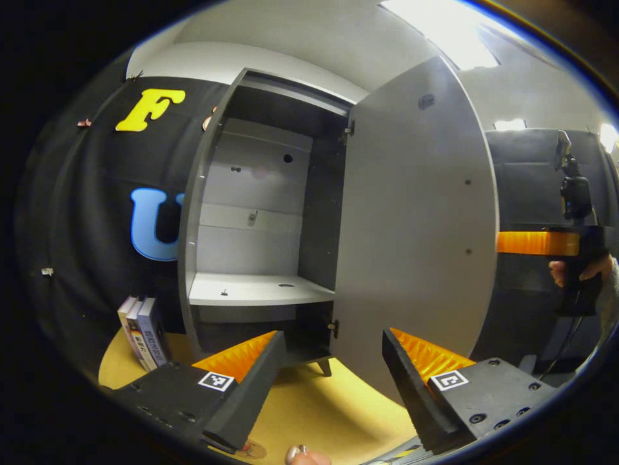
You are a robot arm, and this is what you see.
[request] Where along the depth axis is point (436, 276), counting from the camera? I need it in cm.
[reply] 26.1 cm.
[request] Estimate how far from the lens point (296, 133) is. I need it in cm.
[reply] The depth is 73.0 cm.
[request] Say the depth of point (309, 378). I need it in cm.
[reply] Roughly 50.6 cm.
[request] Identify whichever of point (449, 274) and point (364, 230) lies farther from the camera.
[reply] Probably point (364, 230).
